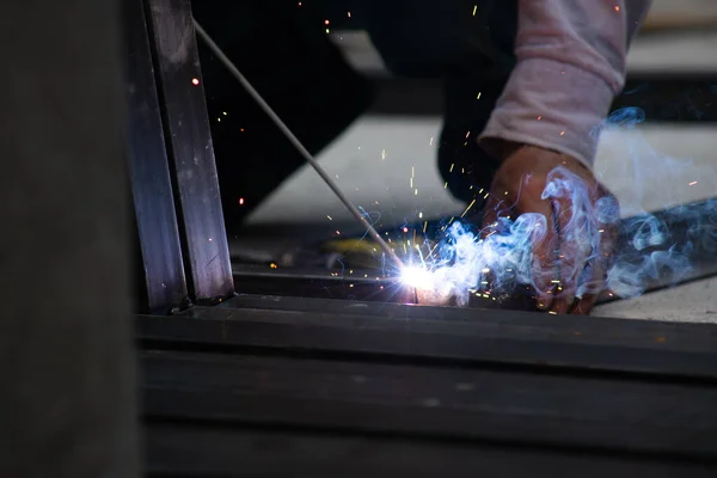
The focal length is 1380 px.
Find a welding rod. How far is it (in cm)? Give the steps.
Location: (295, 143)
Edges: (192, 17), (403, 265)
Size in the image = sqrt((403 - 192)**2 + (265 - 17)**2) = 326 px
True size ~ 25.0 cm
Distance from the camera = focal length * true size / size in the image = 1380 * 25.0 / 326 = 105.8 cm
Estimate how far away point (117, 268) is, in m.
0.586
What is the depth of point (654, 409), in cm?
70.1
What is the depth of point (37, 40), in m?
0.563
